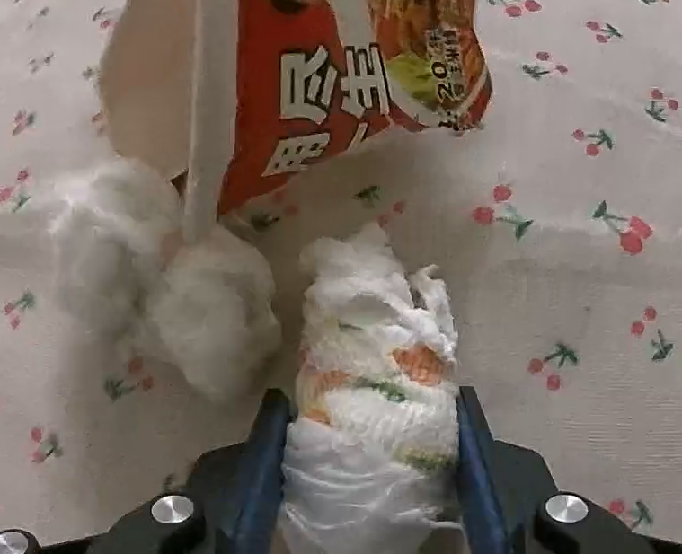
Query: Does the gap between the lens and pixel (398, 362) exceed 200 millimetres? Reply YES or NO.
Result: NO.
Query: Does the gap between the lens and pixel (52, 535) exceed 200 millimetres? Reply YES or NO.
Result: NO.
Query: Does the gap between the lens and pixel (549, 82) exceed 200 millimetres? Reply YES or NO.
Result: NO.
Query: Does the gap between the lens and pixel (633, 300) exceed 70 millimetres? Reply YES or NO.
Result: YES.
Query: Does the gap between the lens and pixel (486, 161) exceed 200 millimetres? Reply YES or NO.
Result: NO.
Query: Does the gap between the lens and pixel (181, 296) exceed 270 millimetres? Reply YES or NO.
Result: NO.
